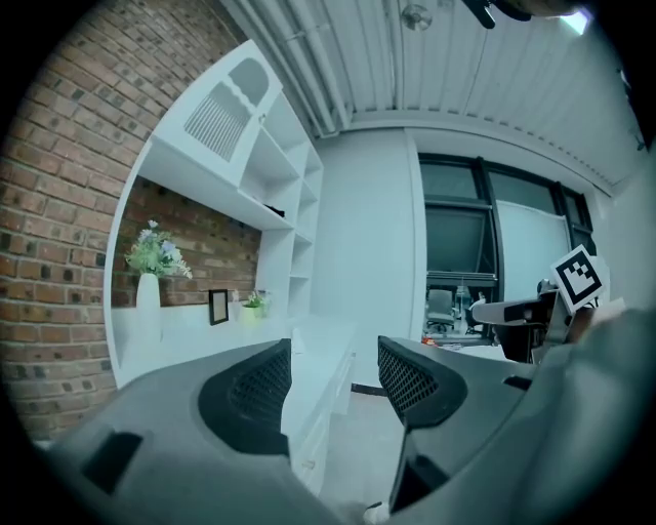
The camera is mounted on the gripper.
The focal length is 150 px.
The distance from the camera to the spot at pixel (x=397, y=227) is 1.22 m.
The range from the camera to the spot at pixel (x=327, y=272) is 1.30 m.
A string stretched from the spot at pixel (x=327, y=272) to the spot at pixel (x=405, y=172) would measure 1.18 m.
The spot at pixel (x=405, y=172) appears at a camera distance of 1.26 m.
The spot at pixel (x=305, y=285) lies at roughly 1.03 m from the camera.
